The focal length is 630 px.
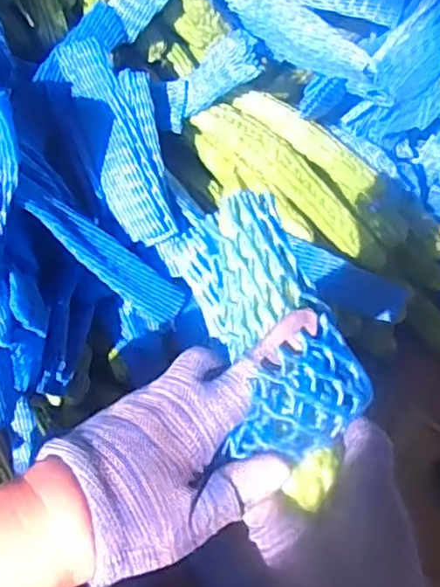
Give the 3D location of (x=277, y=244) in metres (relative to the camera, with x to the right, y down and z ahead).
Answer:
(0.031, -0.027, 0.351)

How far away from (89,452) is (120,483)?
0.02 metres

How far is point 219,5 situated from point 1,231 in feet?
1.50

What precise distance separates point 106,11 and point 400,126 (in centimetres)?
39.7

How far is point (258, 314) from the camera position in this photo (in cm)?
34.5

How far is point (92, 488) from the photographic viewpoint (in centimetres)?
28.5

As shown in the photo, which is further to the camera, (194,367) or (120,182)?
(120,182)

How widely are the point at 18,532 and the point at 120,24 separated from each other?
69.9cm

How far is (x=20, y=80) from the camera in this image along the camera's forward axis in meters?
0.72

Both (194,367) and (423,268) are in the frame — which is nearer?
(194,367)

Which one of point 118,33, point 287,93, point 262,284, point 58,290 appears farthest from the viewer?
point 287,93

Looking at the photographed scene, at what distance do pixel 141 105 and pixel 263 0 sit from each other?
23.8 centimetres

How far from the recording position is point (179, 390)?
1.086ft

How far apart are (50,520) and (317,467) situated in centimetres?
14.6

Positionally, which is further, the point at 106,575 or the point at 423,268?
the point at 423,268

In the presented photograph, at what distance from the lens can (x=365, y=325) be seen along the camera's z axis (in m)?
0.88

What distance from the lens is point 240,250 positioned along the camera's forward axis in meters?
0.35

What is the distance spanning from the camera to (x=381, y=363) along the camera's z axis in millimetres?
917

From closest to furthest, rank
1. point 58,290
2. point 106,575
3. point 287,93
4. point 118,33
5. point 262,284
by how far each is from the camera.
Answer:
1. point 106,575
2. point 262,284
3. point 58,290
4. point 118,33
5. point 287,93

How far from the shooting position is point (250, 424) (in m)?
0.32

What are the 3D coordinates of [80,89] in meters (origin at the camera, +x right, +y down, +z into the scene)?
(-0.163, -0.238, 0.736)

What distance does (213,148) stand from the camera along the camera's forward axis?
2.765 feet

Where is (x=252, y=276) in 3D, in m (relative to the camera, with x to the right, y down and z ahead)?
(0.017, -0.009, 0.348)
